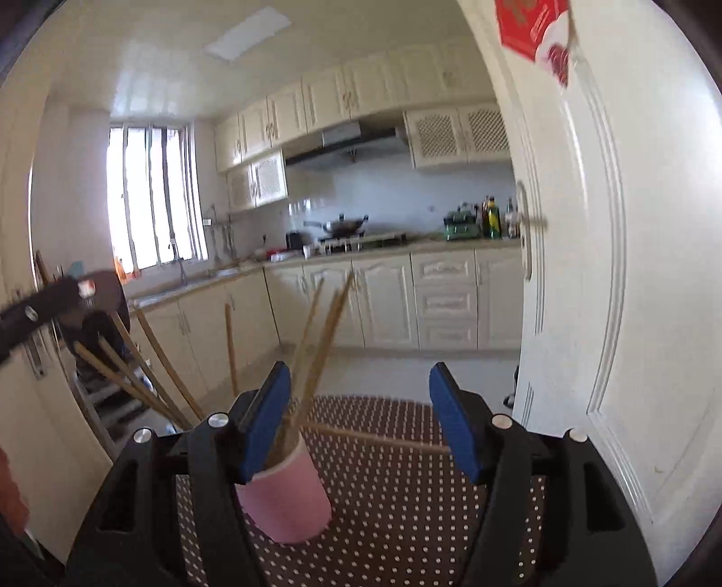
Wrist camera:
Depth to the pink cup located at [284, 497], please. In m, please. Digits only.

0.166

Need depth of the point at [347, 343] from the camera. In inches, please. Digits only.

80.7

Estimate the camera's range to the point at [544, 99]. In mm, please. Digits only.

309

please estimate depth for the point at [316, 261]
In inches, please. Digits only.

76.6

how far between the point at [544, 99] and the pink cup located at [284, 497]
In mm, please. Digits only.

632

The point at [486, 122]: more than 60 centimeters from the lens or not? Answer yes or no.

yes

